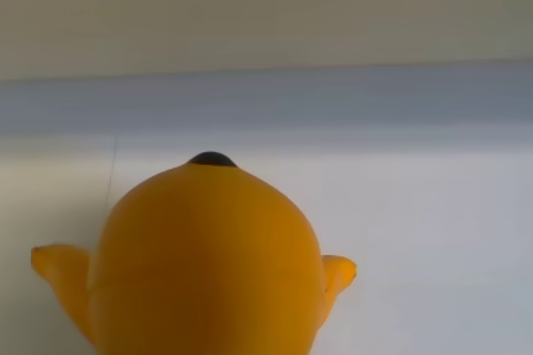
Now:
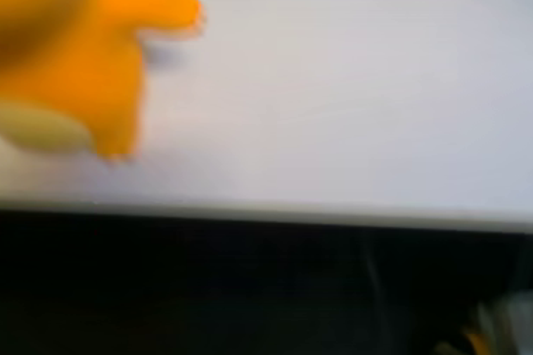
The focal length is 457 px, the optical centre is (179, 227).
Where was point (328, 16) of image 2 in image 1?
[443, 206]
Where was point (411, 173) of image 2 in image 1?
out of view
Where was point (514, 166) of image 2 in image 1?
out of view
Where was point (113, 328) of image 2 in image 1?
out of view
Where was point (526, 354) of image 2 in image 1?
out of view
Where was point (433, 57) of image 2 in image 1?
out of view
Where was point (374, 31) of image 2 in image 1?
[498, 223]
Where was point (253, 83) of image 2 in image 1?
[374, 293]
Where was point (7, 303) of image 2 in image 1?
out of view
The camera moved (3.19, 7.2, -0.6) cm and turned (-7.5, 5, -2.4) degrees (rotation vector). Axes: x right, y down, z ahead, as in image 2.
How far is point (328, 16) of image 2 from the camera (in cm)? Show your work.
Same point in image 1: (443, 206)
Lens distortion: small
With the camera's turn undone = (443, 206) rotated by (7.5, -5, 2.4) degrees = (397, 158)
Parallax in y = 158 − 16 = 142 px
Pixels from centre = 158 − 227 = -69 px
Depth = (focal length × move down − pixels from centre × move ahead) / parallax = (457 × 7.2 − (-69) × (-0.6)) / 142 = (3290.4 − 41.4) / 142 = 3249 / 142 = 22.9 cm
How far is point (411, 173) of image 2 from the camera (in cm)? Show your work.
Same point in image 1: out of view, so can't triangulate
Depth ≈ 19.1 cm
